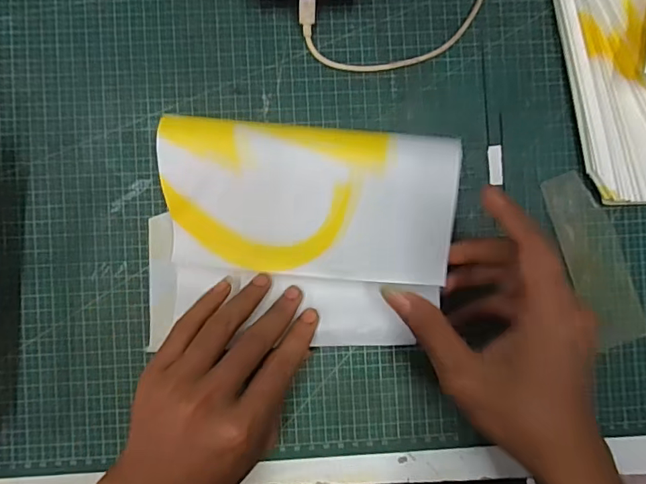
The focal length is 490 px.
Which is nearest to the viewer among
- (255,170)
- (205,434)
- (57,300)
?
(205,434)

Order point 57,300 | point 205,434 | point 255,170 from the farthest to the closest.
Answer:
point 57,300 > point 255,170 > point 205,434

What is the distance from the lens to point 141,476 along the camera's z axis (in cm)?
28.0

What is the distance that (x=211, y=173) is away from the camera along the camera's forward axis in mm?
293

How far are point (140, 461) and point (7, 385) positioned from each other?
0.118m

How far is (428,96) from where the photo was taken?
1.154ft

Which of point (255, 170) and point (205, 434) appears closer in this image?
point (205, 434)

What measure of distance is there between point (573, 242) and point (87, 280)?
337 mm

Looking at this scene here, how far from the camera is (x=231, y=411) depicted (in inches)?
10.34

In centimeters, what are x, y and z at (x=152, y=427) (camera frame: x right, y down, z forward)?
(-9.6, 10.5, 27.5)

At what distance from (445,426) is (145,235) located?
244 mm

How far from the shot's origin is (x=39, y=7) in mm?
331

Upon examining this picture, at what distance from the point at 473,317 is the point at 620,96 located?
0.179 metres

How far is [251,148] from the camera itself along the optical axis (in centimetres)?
28.4

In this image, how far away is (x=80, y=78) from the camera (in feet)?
1.092

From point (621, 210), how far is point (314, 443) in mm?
270

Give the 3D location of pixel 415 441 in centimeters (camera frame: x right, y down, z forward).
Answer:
(6.3, 13.7, 34.4)

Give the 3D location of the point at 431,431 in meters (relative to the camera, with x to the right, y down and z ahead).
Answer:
(0.074, 0.130, 0.345)

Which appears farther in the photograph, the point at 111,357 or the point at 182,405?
the point at 111,357

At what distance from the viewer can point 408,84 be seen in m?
0.351

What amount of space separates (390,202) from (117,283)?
0.192m

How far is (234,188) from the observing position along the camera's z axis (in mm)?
293

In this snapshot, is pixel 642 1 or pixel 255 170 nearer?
pixel 255 170
